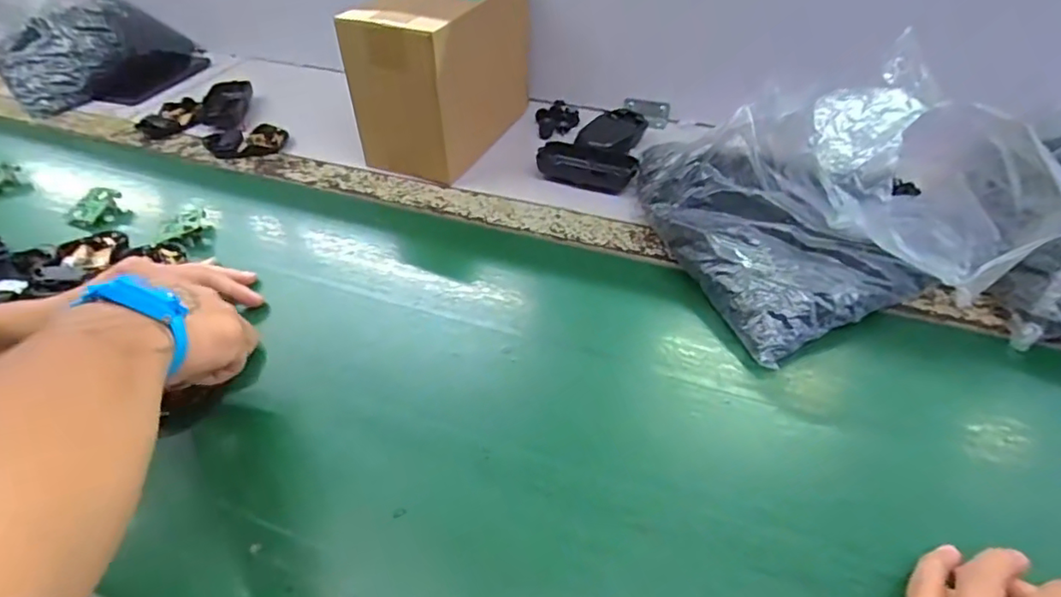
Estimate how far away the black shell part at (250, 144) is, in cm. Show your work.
Endpoints: (206, 149), (289, 134)
Physical size: about 10.4 cm
Size in the image = sqrt((289 - 206)^2 + (149 - 134)^2) = 84 px
Focal length: about 560 px
Distance = focal length * physical size / size in the image = 560 * 10.4 / 84 = 69.3 cm
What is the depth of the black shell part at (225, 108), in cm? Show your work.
Endpoints: (201, 105), (250, 105)
Physical size: about 6.7 cm
Size in the image = 250 - 201 = 49 px
Distance = focal length * physical size / size in the image = 560 * 6.7 / 49 = 76.6 cm
